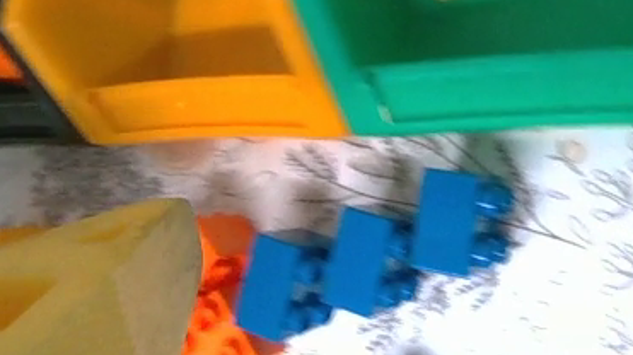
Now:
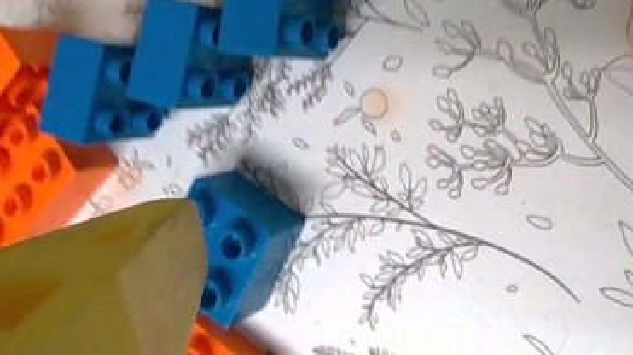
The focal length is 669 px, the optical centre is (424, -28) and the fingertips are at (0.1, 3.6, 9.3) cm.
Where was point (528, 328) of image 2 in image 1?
out of view
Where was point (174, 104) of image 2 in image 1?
[365, 310]
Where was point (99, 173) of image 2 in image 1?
out of view
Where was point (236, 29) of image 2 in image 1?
[429, 249]
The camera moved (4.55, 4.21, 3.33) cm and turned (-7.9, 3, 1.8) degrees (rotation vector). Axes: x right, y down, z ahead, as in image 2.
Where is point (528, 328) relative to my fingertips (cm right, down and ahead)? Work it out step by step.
In image 1: out of view, so can't triangulate
Depth by eye ≈ 17.9 cm
Right of the camera = (x - centre x) * depth / focal length = (528 - 424) * 17.9 / 669 = 2.8 cm
Down from the camera = (y - centre y) * depth / focal length = (328 - (-28)) * 17.9 / 669 = 9.5 cm
From the fingertips = (right, down, depth) - fingertips = (2.8, 9.5, 17.9) - (0.1, 3.6, 9.3) = (2.7, 5.9, 8.6) cm
Would the fingertips close on that exact spot? no
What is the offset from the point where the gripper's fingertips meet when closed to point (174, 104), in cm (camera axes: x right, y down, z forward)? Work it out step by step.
In image 1: (365, 310)
Lens distortion: small
Corrected for the turn = (365, 310) rotated by (7.9, -3, -1.8) degrees = (343, 205)
Shift in x = 343 - 174 = 169 px
Pixels from centre = 343 - 424 = -81 px
Depth = (focal length * move right - pixels from centre * move ahead) / shift = (669 * 4.55 - (-81) * 3.33) / 169 = (3043.95 - (-269.73)) / 169 = 3313.68 / 169 = 19.6 cm
Right of the camera = (x - centre x) * depth / focal length = (174 - 424) * 19.6 / 669 = -7.3 cm
Down from the camera = (y - centre y) * depth / focal length = (104 - (-28)) * 19.6 / 669 = 3.9 cm
From the fingertips = (right, down, depth) - fingertips = (-7.3, 3.9, 19.6) - (0.1, 3.6, 9.3) = (-7.4, 0.3, 10.3) cm
Would the fingertips close on that exact spot? no
